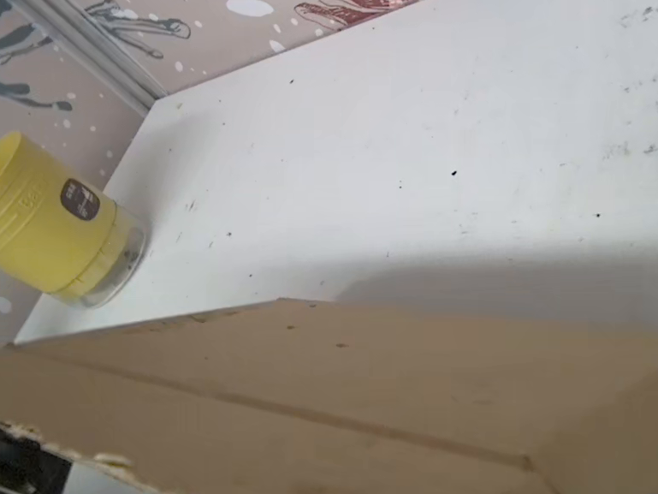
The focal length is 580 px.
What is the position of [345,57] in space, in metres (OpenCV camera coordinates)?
(0.021, -0.195, 0.624)

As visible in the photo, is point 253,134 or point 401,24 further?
point 253,134

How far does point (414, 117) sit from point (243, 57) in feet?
1.364

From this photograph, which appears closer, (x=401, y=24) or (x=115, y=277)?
(x=401, y=24)

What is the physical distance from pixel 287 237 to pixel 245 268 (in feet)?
0.158

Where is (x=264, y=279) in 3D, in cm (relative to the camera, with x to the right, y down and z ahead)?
(-5.0, 2.4, 51.3)

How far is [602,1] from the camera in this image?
16.50 inches

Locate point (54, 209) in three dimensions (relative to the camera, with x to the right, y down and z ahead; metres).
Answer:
(-0.255, -0.037, 0.600)

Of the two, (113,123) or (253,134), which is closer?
(253,134)

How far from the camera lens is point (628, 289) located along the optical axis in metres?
0.298

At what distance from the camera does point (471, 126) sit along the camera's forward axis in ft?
1.454

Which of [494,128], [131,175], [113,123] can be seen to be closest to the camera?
[494,128]

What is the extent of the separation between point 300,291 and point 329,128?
0.571 ft

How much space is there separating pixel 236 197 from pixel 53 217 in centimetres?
16.8

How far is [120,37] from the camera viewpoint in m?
0.886

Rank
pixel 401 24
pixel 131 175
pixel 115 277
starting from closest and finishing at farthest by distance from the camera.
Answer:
pixel 401 24 → pixel 115 277 → pixel 131 175

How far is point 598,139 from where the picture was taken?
1.174 feet

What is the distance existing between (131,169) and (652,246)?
690mm

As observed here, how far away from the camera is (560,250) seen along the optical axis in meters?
0.338

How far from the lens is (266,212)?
0.563 m

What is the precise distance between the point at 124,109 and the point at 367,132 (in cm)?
54.9

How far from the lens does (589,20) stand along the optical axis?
1.367 ft

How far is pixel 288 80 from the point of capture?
68.0 cm
